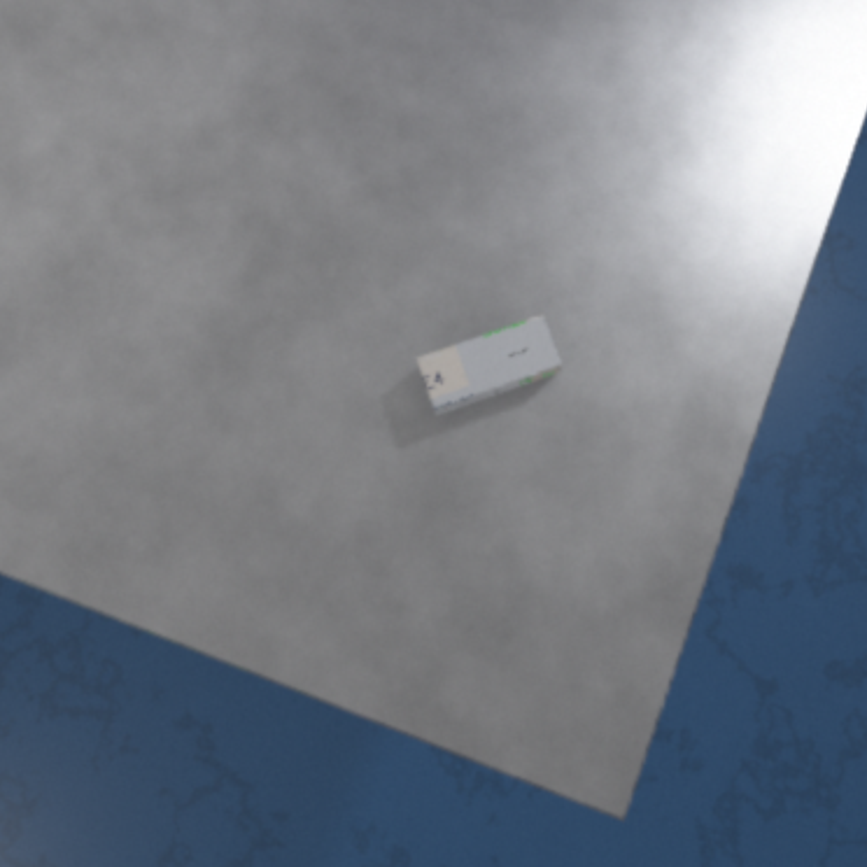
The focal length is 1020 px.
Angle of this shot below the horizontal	84 degrees
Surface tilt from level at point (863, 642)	0 degrees
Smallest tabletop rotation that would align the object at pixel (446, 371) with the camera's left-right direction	19 degrees
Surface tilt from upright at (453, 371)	90 degrees
